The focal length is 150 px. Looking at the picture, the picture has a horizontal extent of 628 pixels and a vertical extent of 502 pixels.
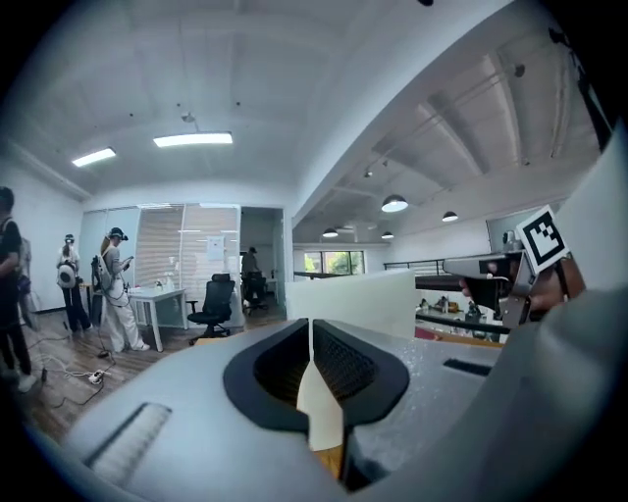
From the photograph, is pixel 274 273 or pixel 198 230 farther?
pixel 274 273

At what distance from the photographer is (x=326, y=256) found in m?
5.762

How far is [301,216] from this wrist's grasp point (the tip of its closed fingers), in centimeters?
291.3

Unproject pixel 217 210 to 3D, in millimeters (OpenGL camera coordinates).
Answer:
(-1777, 716, -2472)

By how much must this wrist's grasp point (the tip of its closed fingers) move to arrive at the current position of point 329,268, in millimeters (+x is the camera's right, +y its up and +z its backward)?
(687, -738, -5642)

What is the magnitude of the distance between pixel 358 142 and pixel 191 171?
311.3cm

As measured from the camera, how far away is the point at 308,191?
2194mm

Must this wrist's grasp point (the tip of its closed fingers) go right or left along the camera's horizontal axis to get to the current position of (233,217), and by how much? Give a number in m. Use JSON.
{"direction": "left", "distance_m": 1.489}

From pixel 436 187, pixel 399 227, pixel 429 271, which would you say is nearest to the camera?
pixel 436 187

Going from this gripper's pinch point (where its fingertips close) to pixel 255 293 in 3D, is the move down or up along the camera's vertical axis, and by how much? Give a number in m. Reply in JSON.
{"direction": "down", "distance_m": 0.962}

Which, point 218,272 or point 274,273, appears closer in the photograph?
point 218,272

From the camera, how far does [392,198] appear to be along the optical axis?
249.2cm

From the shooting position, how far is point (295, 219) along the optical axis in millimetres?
3061

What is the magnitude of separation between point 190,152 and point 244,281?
114.97 inches

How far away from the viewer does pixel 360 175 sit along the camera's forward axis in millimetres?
3602

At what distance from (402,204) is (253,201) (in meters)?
2.866

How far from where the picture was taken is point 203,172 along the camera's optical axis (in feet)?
7.809

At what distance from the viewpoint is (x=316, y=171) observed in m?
1.938

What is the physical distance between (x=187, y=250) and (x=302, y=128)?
302.5cm

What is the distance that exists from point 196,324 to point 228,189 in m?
2.606

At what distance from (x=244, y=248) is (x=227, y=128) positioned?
351.9 centimetres

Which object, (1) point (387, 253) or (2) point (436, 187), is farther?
(1) point (387, 253)

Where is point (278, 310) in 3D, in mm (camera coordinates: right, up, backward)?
(-831, -1554, -3471)

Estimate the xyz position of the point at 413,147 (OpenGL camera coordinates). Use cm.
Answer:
(228.6, 226.1, -253.8)

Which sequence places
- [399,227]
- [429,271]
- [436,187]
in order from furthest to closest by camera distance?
[399,227], [429,271], [436,187]

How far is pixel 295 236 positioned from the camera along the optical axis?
18.317ft

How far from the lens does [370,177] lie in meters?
3.678
